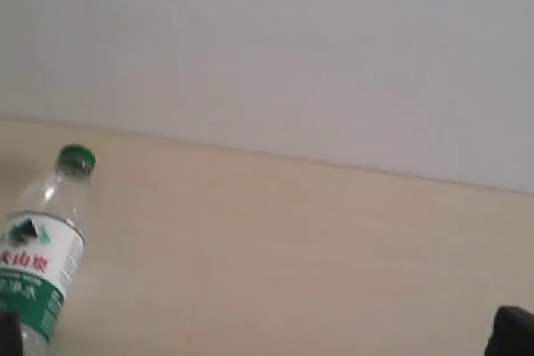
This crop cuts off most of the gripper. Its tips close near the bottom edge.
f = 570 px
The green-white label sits 32.7 cm from the gripper's fingertips.
